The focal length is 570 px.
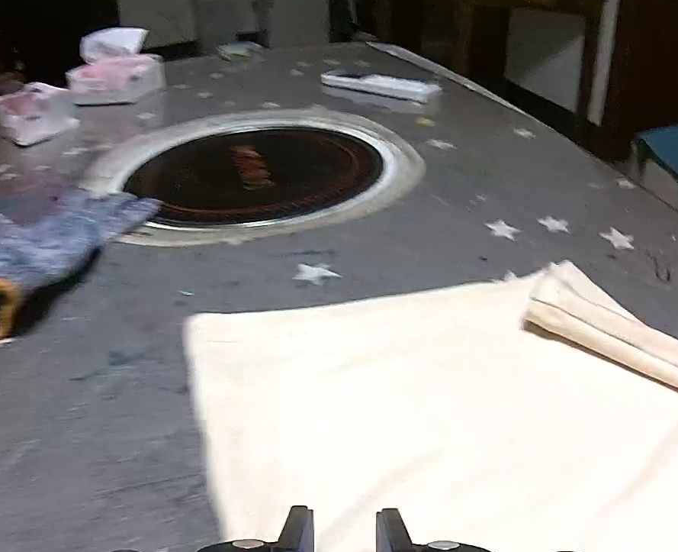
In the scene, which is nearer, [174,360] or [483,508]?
[483,508]

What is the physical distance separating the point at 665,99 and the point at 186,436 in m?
2.641

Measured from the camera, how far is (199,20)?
14.283ft

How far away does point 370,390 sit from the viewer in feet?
0.830

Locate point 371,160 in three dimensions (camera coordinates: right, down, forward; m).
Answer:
(0.029, -0.106, 0.513)

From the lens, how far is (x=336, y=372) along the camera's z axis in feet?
0.861

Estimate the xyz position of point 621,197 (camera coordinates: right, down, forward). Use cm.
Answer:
(25.0, -7.9, 46.3)

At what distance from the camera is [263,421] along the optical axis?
23.7 centimetres

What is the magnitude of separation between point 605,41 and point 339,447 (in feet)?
8.555

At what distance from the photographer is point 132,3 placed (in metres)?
4.159

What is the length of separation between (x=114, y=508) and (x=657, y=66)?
105.39 inches

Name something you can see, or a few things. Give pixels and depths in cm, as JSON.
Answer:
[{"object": "round black hob", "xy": [258, 175], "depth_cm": 49.7}, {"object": "folded sleeve", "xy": [608, 327], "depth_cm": 27.1}, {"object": "knit glove", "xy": [36, 243], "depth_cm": 36.5}, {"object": "starry grey worktop", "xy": [36, 442], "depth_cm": 23.5}, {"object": "white remote", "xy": [380, 85], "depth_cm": 69.9}]

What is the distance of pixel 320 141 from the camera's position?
56.6cm

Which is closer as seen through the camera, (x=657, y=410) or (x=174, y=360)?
(x=657, y=410)

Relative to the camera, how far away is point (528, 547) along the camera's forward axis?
18.2cm

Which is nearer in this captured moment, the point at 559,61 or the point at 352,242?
the point at 352,242

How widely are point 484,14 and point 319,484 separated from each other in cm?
330.8

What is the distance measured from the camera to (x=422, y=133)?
1.900ft
